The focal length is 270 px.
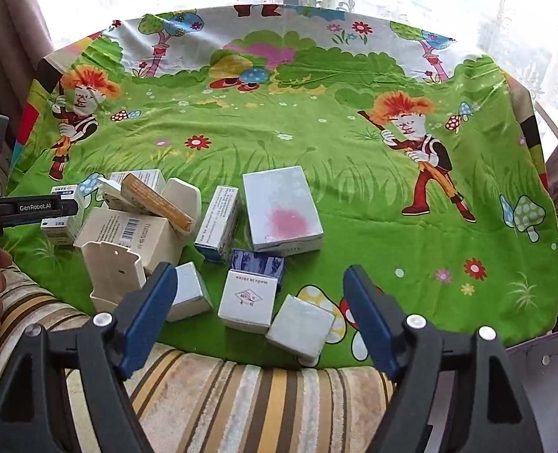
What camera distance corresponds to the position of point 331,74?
1.445 feet

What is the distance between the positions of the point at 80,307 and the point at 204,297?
0.154 meters

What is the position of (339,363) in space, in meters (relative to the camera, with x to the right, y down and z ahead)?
(0.055, 0.122, 0.212)

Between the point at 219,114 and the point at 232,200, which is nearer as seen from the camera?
the point at 232,200

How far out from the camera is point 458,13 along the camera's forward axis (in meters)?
0.366

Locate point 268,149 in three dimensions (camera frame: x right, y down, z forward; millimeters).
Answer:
(-14, -104, 354)

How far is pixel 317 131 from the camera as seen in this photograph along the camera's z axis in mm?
378

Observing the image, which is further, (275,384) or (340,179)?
(340,179)

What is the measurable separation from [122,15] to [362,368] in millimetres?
859

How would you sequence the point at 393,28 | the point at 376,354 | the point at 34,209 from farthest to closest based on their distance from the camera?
the point at 393,28 → the point at 34,209 → the point at 376,354

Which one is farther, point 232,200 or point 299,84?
point 299,84

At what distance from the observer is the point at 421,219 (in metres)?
0.293

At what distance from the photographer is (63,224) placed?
233 millimetres

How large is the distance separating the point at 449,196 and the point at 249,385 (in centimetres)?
32.8

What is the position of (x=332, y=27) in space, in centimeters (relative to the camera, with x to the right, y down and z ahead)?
(12.2, -41.3, 44.5)

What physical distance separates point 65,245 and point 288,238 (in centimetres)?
27.3

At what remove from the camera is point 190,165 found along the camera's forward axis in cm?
33.7

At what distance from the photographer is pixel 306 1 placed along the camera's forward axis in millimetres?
443

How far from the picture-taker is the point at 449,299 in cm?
23.5

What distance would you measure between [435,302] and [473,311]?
2.04 inches

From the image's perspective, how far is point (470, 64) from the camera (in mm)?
341

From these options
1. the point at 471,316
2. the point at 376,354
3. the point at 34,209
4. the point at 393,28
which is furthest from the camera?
the point at 393,28

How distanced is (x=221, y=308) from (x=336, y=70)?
462mm
